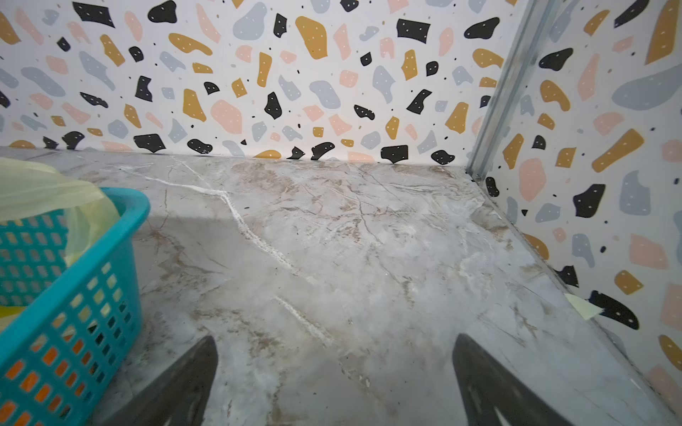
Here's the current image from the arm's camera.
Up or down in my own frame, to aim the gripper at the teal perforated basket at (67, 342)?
down

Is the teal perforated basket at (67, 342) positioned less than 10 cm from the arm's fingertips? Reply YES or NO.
NO

